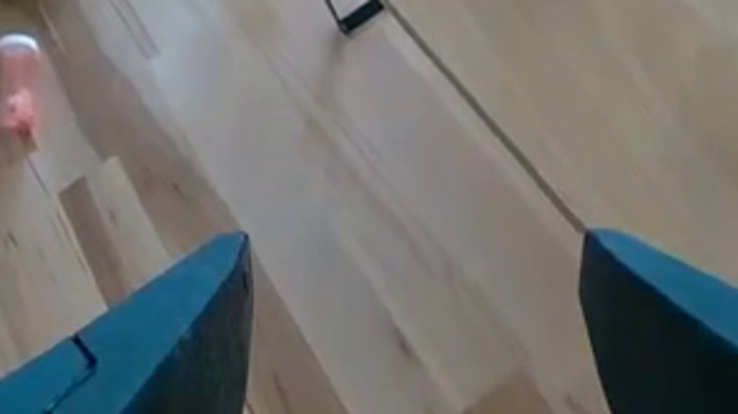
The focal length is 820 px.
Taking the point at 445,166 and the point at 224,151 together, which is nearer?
the point at 445,166

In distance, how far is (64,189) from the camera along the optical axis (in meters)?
0.504

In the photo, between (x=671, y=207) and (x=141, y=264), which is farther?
(x=141, y=264)

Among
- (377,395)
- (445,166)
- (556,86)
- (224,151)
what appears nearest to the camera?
(556,86)

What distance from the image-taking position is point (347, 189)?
0.457 metres

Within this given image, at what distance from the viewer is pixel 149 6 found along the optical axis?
1.785 ft

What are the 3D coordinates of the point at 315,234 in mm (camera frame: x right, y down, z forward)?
(-30, 14, 452)

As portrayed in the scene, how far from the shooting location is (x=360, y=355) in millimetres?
421

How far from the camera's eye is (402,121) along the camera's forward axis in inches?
18.30

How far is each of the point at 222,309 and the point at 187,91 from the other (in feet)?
1.450

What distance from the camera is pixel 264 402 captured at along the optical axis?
423mm

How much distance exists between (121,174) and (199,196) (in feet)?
0.188

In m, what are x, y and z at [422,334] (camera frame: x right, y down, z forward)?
(0.027, 0.063, 0.417)

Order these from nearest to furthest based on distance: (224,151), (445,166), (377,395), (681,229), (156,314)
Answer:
1. (156,314)
2. (681,229)
3. (377,395)
4. (445,166)
5. (224,151)

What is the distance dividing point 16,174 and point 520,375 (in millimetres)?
337

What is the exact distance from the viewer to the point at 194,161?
48.9 centimetres

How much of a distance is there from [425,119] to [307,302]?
0.398ft

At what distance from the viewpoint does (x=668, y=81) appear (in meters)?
0.275

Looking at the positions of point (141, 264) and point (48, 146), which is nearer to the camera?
point (141, 264)

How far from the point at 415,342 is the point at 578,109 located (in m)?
0.176

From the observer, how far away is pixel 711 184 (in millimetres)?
260

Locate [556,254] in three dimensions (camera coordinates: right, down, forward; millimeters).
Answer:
(94, 23, 416)

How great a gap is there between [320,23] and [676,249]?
0.307 m
